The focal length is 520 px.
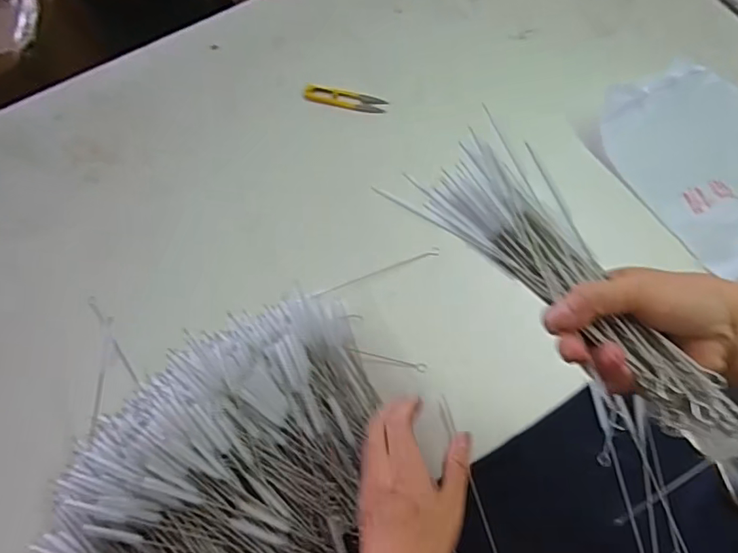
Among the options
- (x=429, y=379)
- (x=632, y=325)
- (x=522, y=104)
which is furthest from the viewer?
(x=522, y=104)

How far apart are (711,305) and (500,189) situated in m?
0.141

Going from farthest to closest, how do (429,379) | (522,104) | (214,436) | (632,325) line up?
(522,104), (429,379), (214,436), (632,325)

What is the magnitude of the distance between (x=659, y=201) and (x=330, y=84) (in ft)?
1.510

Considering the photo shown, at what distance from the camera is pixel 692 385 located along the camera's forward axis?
0.869 ft

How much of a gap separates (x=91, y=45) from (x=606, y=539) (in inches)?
62.90

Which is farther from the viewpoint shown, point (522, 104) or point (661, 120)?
point (522, 104)

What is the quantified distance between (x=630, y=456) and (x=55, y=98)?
849 mm

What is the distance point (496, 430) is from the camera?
53.4 centimetres

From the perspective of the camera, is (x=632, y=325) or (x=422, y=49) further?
(x=422, y=49)

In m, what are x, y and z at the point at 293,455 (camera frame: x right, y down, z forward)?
(-0.070, 0.171, 0.509)

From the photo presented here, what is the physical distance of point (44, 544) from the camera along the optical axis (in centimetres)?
51.9

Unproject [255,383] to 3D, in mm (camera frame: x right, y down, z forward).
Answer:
(-107, 103, 514)

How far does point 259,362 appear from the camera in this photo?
20.63 inches

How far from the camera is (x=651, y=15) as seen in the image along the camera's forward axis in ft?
2.237

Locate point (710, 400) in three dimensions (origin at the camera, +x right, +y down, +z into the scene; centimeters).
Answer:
(18.0, 6.5, 25.9)

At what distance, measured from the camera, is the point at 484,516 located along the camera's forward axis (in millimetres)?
506

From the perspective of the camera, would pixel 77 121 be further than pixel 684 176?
Yes

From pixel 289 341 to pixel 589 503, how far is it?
335 mm

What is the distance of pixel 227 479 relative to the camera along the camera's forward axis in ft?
1.569

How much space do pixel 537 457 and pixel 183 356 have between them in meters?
0.362

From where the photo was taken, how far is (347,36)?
2.494 ft

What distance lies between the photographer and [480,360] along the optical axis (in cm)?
55.7
